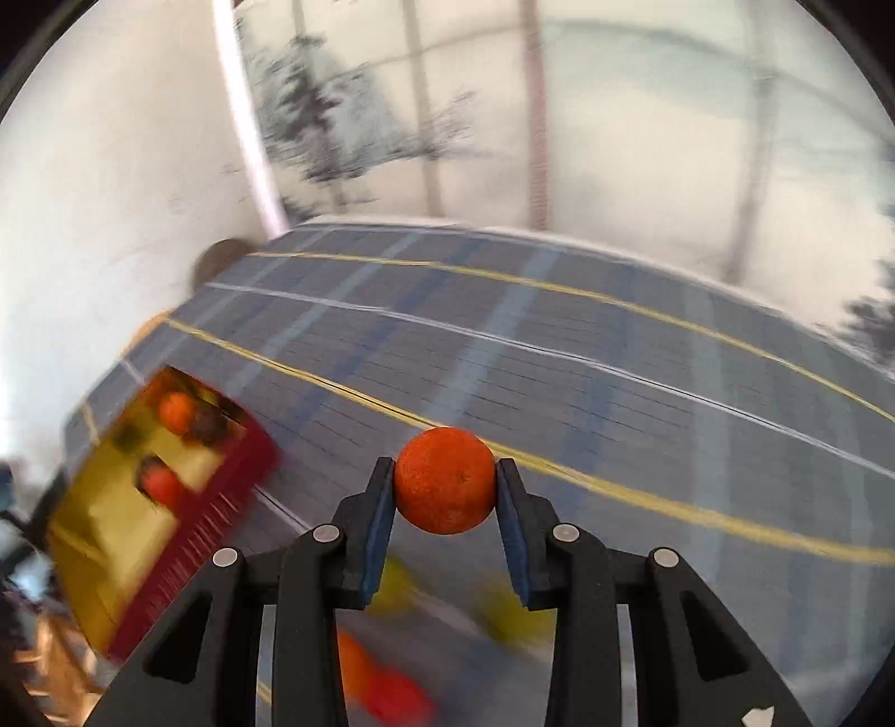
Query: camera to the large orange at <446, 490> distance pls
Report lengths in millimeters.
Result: 101 mm.
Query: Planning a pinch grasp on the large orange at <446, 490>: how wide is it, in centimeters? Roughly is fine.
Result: 3 cm.
